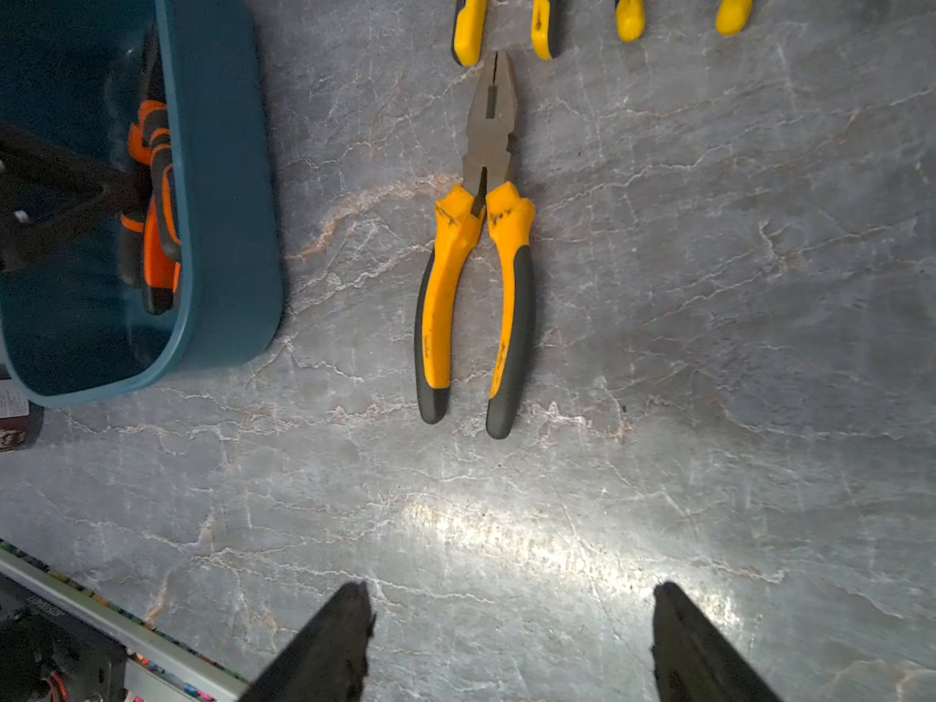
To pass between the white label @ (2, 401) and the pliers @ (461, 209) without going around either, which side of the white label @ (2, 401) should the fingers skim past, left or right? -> right
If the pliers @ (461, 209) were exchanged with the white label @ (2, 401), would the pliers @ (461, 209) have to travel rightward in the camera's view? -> no
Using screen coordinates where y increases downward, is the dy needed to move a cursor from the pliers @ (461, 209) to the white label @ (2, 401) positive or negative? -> positive
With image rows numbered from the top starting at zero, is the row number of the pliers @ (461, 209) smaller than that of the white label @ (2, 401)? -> yes
